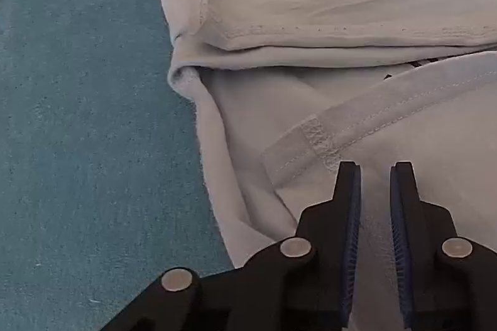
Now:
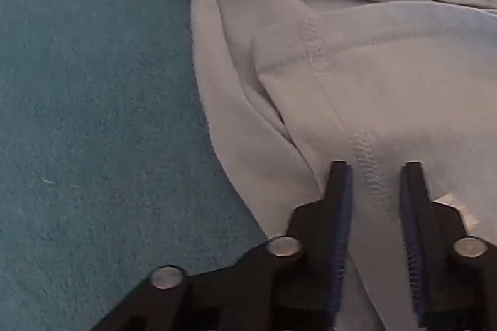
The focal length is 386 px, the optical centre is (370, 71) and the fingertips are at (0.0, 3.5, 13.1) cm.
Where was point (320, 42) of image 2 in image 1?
[329, 141]
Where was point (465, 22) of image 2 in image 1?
[485, 72]
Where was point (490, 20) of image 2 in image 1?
out of view
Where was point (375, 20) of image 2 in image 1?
[383, 100]
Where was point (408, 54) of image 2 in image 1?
[431, 126]
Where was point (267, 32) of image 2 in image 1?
[271, 146]
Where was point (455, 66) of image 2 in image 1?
[487, 128]
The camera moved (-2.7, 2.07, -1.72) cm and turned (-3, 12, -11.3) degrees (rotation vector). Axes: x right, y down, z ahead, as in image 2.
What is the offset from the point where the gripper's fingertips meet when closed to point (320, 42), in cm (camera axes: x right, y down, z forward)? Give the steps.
In image 1: (329, 141)
Lens distortion: small
Without the rotation = (329, 141) rotated by (3, -12, 11.3) degrees = (234, 105)
Disparity in x = 234 − 320 = -86 px
Pixels from centre = 234 − 370 = -136 px
Depth = (focal length × move right − pixels from centre × move ahead) / disparity = (386 × (-2.7) − (-136) × (-1.72)) / (-86) = (-1042.2 − 233.92) / (-86) = -1276.12 / (-86) = 14.8 cm
Right of the camera = (x − centre x) × depth / focal length = (320 − 370) × 14.8 / 386 = -1.9 cm
Down from the camera = (y − centre y) × depth / focal length = (42 − 71) × 14.8 / 386 = -1.1 cm
Offset = (right, down, depth) − fingertips = (-1.9, -1.1, 14.8) − (0.0, 3.5, 13.1) = (-1.9, -4.6, 1.7) cm
Between the fingers? no
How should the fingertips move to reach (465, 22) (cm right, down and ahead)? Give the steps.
In image 1: (485, 72)
Lens distortion: small
Without the rotation = (485, 72) rotated by (3, -12, 11.3) degrees = (401, 66)
Disparity in x = 401 − 465 = -64 px
Pixels from centre = 401 − 370 = 31 px
Depth = (focal length × move right − pixels from centre × move ahead) / disparity = (386 × (-2.7) − 31 × (-1.72)) / (-64) = (-1042.2 − (-53.32)) / (-64) = -988.88 / (-64) = 15.5 cm
Right of the camera = (x − centre x) × depth / focal length = (465 − 370) × 15.5 / 386 = 3.8 cm
Down from the camera = (y − centre y) × depth / focal length = (22 − 71) × 15.5 / 386 = -2.0 cm
Offset = (right, down, depth) − fingertips = (3.8, -2.0, 15.5) − (0.0, 3.5, 13.1) = (3.8, -5.5, 2.4) cm
Between the fingers? no
